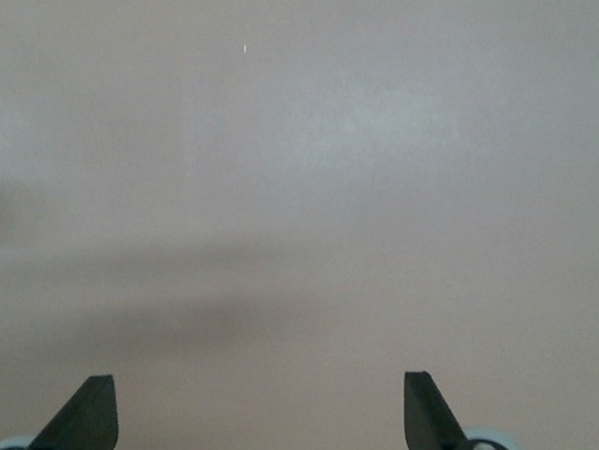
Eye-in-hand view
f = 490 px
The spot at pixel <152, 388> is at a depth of 61.3cm.
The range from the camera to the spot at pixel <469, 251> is 60.7cm.
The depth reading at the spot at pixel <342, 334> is 61.3cm.
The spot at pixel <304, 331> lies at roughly 61.1cm from the camera.
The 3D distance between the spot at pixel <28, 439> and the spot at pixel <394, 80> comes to 63.3cm.
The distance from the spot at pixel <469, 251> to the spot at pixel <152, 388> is 42.7cm.
